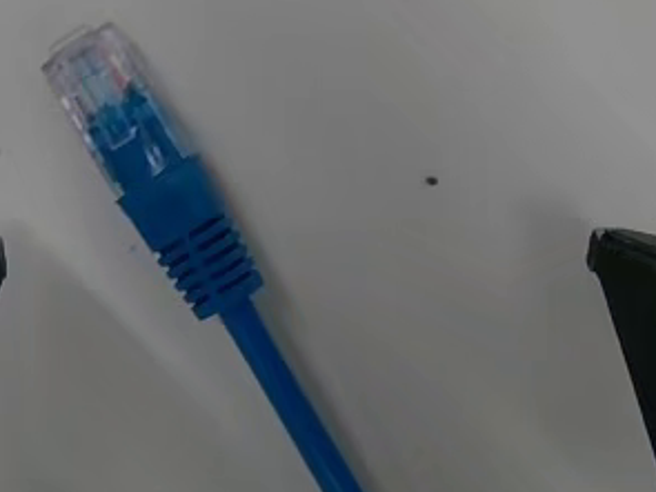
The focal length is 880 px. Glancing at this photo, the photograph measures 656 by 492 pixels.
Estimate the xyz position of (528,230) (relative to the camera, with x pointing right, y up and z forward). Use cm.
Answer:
(2.7, 0.2, 12.5)

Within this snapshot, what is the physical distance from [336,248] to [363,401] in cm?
2.2

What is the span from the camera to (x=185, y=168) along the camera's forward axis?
110mm

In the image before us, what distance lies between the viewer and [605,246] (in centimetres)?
10.4

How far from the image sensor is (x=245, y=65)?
0.12 m

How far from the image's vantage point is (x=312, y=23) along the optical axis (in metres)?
0.12

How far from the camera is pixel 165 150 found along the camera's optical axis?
110mm

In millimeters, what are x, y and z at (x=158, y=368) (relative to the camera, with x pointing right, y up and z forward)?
(-23, -17, 121)

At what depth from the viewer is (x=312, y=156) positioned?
0.12m

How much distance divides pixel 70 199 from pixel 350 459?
5.3cm

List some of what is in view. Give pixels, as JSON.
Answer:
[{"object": "blue cable", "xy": [179, 223]}]

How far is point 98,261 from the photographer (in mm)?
118

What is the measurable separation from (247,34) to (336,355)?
0.149ft

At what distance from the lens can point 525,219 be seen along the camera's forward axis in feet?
0.41
